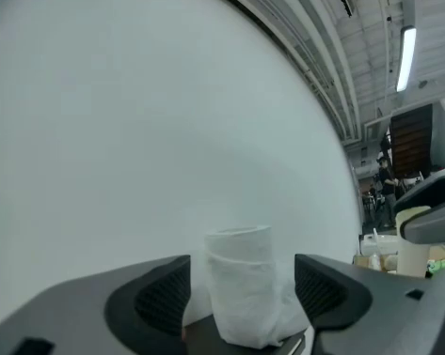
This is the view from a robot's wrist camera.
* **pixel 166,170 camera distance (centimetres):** 14
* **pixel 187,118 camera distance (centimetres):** 17
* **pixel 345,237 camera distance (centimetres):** 60
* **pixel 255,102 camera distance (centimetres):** 30
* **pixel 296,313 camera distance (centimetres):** 19
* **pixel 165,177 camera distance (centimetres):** 14
